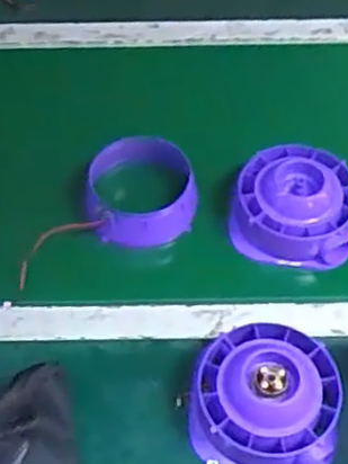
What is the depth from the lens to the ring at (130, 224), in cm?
85.5
